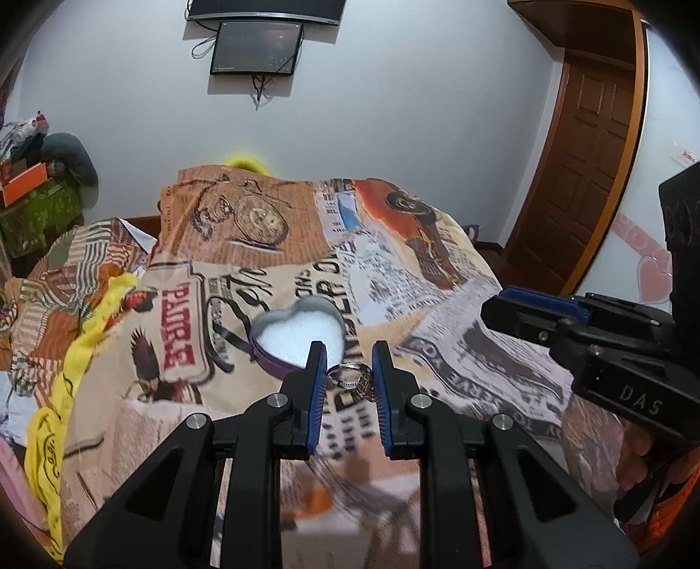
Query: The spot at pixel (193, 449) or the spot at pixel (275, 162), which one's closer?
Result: the spot at pixel (193, 449)
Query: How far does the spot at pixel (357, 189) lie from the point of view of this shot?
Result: 793 millimetres
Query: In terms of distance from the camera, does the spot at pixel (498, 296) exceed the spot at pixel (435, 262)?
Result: no
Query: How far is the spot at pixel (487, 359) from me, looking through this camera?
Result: 293 millimetres
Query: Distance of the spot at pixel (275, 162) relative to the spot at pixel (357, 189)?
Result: 721 millimetres
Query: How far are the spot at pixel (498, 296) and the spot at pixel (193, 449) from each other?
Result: 147 millimetres
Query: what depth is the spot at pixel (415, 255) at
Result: 537 millimetres
